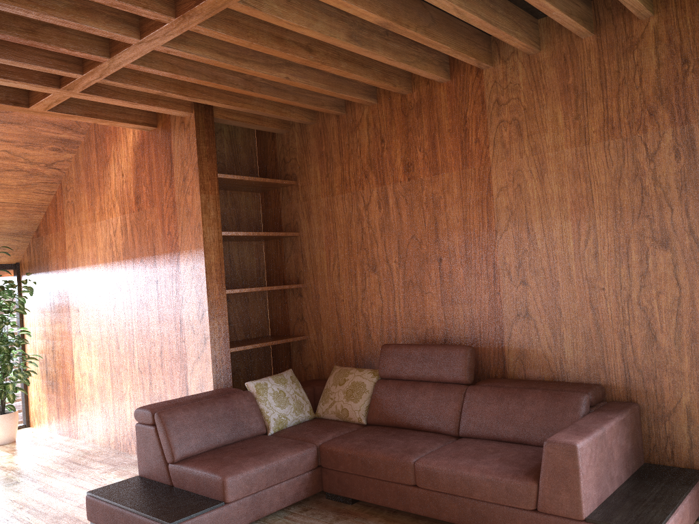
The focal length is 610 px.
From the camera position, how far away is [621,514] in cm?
234

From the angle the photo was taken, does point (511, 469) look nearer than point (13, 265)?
Yes

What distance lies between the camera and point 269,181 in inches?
167

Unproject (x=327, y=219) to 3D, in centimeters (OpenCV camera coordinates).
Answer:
(-22, -32, 425)

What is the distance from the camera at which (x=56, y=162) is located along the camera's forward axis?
16.1 ft

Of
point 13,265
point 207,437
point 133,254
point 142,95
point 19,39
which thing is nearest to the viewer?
point 19,39

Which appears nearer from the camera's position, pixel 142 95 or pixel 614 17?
pixel 614 17

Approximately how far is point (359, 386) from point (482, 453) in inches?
41.0

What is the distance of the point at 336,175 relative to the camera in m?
4.19

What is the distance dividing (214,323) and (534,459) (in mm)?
2100

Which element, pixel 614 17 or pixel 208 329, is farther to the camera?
pixel 208 329

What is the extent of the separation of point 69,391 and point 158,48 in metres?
3.48

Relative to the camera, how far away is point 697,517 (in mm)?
2651

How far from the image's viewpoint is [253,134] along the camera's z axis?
472cm

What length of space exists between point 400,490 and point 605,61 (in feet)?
7.62

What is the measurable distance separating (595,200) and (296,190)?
2183 mm

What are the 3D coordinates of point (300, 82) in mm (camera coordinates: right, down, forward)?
(-335, -1032, 3407)

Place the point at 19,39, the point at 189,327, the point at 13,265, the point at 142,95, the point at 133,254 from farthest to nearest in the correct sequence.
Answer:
the point at 13,265, the point at 133,254, the point at 189,327, the point at 142,95, the point at 19,39

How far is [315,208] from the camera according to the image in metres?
4.32

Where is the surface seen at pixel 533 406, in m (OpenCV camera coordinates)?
(0.85, 0.69, 2.94)

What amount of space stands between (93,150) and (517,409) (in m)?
3.71

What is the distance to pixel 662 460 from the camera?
9.42 ft

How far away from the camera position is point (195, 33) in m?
2.90
